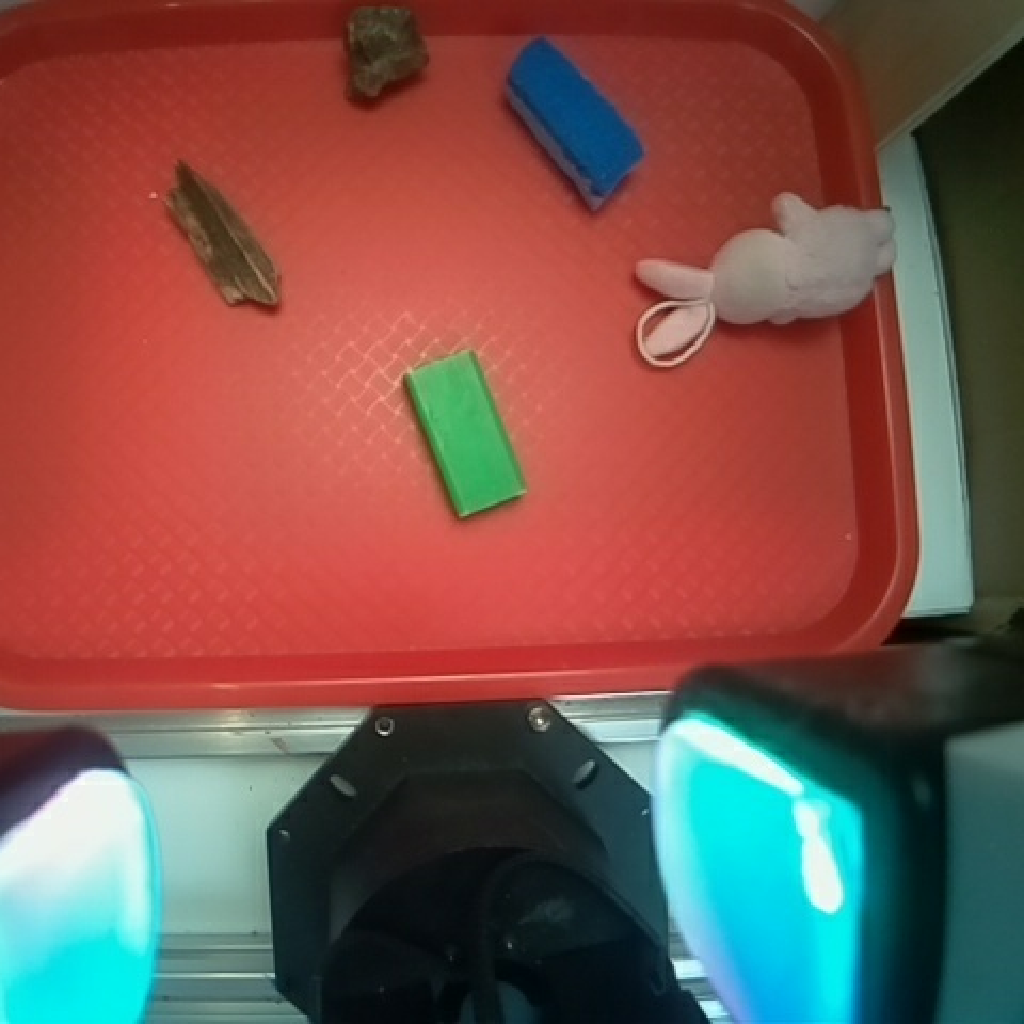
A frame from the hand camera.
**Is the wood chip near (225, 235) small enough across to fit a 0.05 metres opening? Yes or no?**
Yes.

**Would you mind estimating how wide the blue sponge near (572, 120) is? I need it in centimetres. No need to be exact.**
3 centimetres.

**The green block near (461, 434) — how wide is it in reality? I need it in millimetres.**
28 millimetres.

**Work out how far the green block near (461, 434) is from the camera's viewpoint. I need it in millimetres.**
267 millimetres.

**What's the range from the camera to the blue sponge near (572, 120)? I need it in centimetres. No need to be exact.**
27 centimetres.

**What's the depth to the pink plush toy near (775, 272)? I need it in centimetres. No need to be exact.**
26 centimetres.

